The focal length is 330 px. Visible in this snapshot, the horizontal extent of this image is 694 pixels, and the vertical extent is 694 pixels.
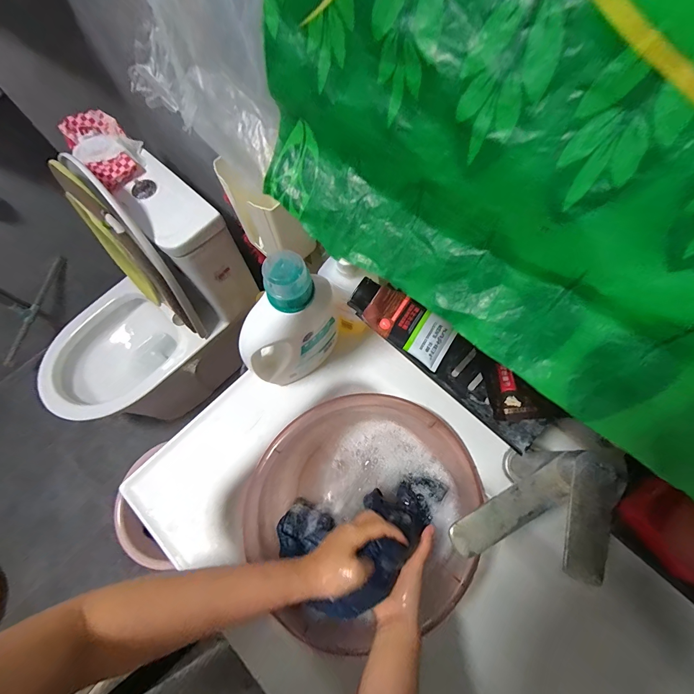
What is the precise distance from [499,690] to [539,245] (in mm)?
712

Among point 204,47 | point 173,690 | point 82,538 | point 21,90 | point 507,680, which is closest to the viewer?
point 204,47

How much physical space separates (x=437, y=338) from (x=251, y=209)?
37.9cm

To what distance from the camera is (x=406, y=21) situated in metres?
0.091

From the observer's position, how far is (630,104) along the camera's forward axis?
3.05 inches

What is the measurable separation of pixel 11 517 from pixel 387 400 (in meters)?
1.518

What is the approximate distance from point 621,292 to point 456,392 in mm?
291

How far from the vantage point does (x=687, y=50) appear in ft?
0.224

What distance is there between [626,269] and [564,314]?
26 mm

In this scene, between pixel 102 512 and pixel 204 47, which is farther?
pixel 102 512

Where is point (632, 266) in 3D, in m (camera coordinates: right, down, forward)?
(0.083, -0.023, 0.096)

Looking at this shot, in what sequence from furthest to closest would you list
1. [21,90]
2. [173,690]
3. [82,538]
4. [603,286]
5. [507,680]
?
[82,538], [21,90], [507,680], [173,690], [603,286]

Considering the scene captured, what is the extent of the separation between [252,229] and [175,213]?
0.264m

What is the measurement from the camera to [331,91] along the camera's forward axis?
0.120m

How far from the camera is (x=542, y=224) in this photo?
4.00 inches

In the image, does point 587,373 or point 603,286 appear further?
point 587,373

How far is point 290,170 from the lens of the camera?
15.7cm

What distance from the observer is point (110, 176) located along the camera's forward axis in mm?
736

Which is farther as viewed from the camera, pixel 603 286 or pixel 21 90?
pixel 21 90

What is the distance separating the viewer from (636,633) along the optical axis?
1.446 feet

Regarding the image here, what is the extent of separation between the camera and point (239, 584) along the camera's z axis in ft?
1.153

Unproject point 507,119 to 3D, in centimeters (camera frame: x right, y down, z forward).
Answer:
(4.4, -6.2, 9.0)

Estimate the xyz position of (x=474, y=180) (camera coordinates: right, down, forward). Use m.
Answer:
(0.041, -0.053, 0.105)
